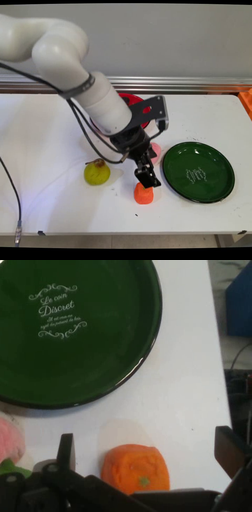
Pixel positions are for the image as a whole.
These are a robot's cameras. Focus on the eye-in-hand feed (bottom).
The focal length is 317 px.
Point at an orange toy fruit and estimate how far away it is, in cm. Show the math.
Pixel: (135, 467)
Edges: (101, 472), (166, 464)
Size in pixels = sqrt((166 - 101)^2 + (472 - 464)^2) = 65 px
True size ≈ 5.9 cm
Distance = focal length * true size / size in pixels = 317 * 5.9 / 65 = 28.8 cm
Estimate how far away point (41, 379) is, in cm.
32.7
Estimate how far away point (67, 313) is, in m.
0.348
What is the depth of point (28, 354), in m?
0.334
